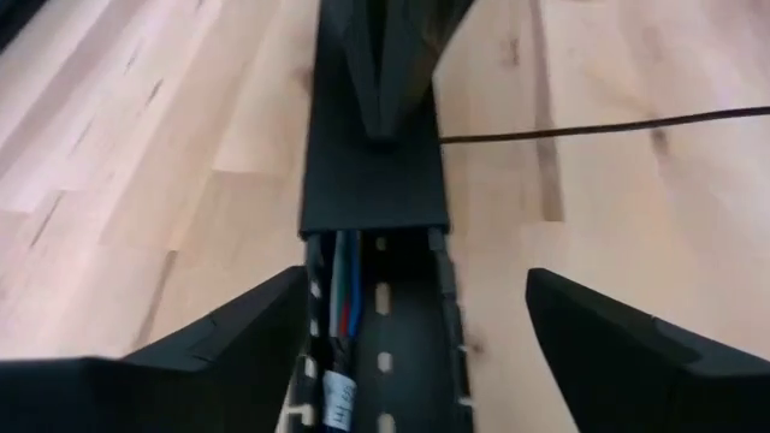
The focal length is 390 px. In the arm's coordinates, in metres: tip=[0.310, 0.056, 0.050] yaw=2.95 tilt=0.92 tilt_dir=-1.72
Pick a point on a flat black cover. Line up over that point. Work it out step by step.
Flat black cover: pixel (374, 181)
Spot straight below the gripper: (422, 333)
Offset right in the image ≈ -0.014 m
Offset up in the image ≈ 0.038 m
Image right, in the arm's axes = (cos(yaw), sin(yaw)) = (cos(2.95), sin(2.95)) = (-0.982, 0.190)
Image up, in the arm's axes = (-sin(yaw), cos(yaw)) = (-0.190, -0.982)
Move = offset right × image right + offset up × image up = -0.014 × (-0.982, 0.190) + 0.038 × (-0.190, -0.982) = (0.007, -0.040) m
Target = tip + move = (0.310, 0.056) + (0.007, -0.040) = (0.317, 0.016) m
Distance to move = √(0.007² + (-0.040)²) = 0.041 m
Already lined up (within 0.02 m)? 0.041 ≥ 0.02, so no
